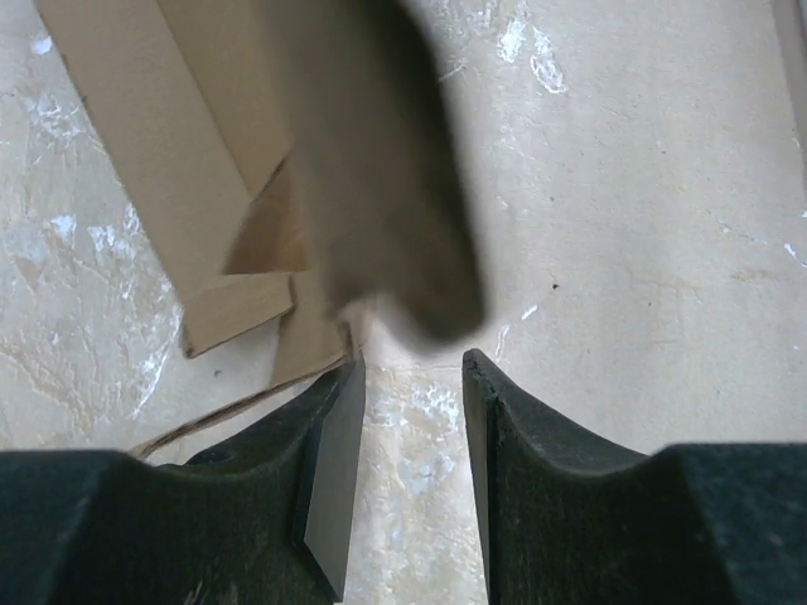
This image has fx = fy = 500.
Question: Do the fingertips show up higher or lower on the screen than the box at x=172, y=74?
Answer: lower

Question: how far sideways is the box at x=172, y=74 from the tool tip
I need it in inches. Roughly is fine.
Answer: left 4 inches

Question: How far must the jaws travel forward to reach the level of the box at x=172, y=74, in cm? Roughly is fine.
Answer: 13 centimetres

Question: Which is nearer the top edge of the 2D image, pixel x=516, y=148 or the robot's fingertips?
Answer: pixel x=516, y=148

